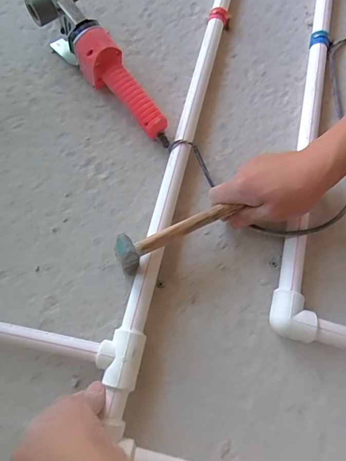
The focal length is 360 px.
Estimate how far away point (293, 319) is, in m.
0.41
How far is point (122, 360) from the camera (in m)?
0.38
